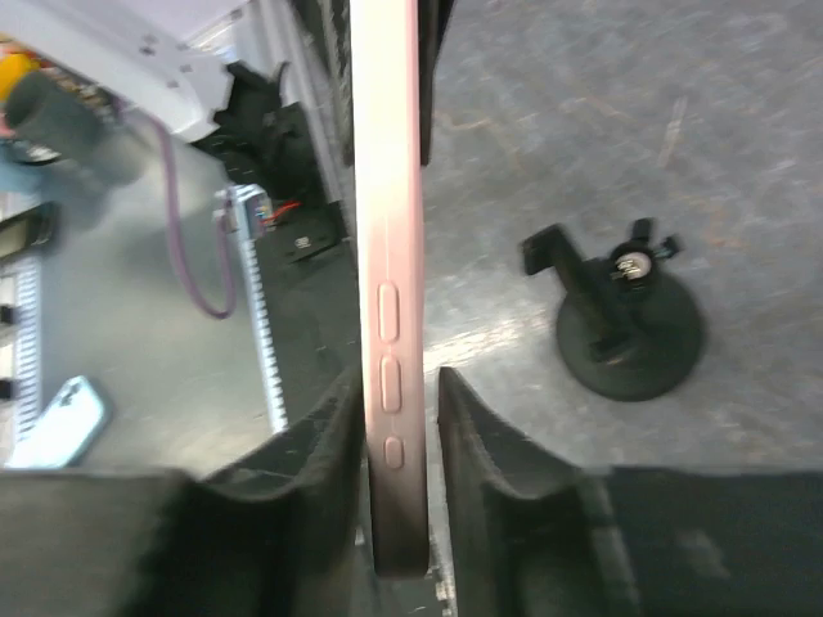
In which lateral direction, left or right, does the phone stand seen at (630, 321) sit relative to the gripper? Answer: right
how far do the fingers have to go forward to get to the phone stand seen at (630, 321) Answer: 6.6 cm
